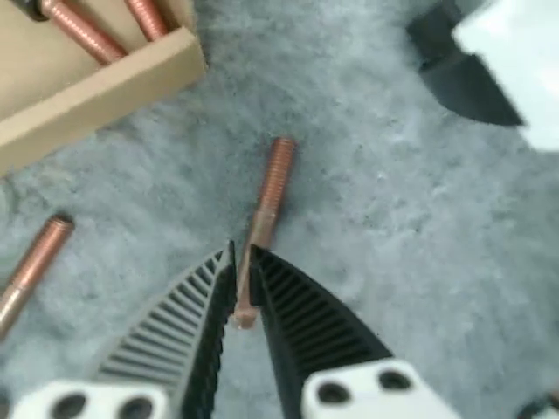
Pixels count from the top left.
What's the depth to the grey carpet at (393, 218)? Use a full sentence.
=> The grey carpet at (393, 218) lies at roughly 16.4 cm from the camera.
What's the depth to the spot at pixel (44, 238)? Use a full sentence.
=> The spot at pixel (44, 238) lies at roughly 15.4 cm from the camera.
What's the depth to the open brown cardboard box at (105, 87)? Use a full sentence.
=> The open brown cardboard box at (105, 87) lies at roughly 12.5 cm from the camera.
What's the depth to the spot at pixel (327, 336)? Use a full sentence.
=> The spot at pixel (327, 336) lies at roughly 9.1 cm from the camera.
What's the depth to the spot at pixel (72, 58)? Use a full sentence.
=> The spot at pixel (72, 58) lies at roughly 15.5 cm from the camera.
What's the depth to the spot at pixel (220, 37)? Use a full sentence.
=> The spot at pixel (220, 37) lies at roughly 15.4 cm from the camera.
